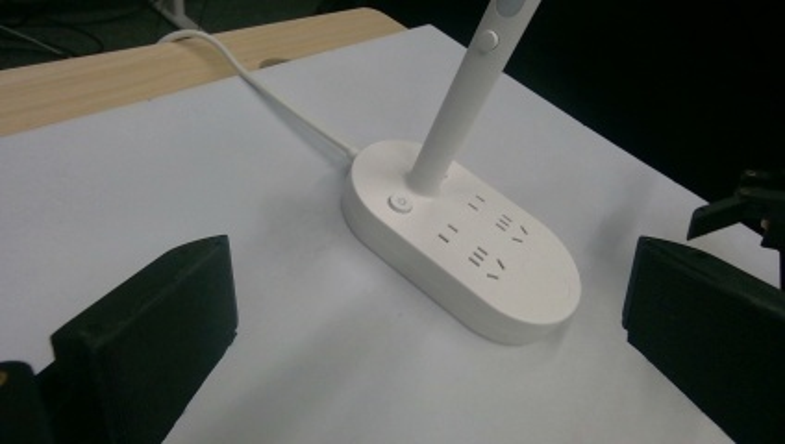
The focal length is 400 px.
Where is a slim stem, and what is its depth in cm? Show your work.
Position in the image: (458, 102)
Opposite edges: (453, 82), (485, 100)
Span in the image = √((485 − 453)² + (100 − 82)²) = 37 px
True span ≈ 2.1 cm
Distance = focal length × true span ÷ span in the image = 400 × 2.1 ÷ 37 = 22.7 cm
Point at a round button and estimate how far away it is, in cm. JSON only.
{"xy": [400, 202], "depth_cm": 26.5}
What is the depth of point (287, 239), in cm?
25.9
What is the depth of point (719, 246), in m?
0.416
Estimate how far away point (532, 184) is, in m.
0.386
